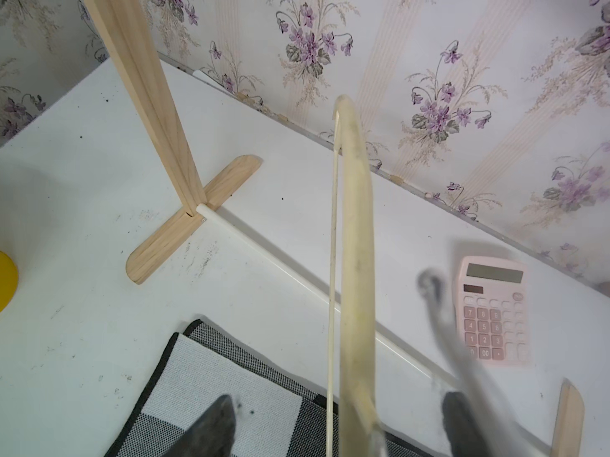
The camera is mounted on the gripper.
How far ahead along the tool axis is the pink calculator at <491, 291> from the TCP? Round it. 29 cm.
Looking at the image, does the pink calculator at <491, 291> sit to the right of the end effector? Yes.
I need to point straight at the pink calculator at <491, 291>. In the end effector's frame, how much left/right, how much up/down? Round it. Right by 23 cm / down by 16 cm.
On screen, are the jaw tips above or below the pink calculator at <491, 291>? Below.
